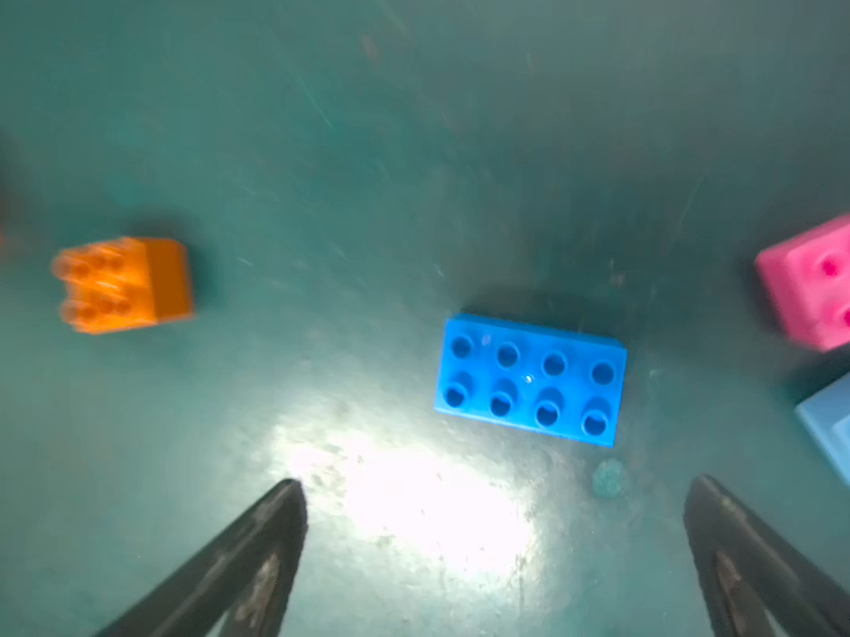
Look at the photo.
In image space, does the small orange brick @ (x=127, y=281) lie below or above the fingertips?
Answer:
Above
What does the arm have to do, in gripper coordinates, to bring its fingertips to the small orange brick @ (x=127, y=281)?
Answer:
0.141 metres left, then 0.021 metres up, then 0.074 metres forward
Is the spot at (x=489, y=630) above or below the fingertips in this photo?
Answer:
Below
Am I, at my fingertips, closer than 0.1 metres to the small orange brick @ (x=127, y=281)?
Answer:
No
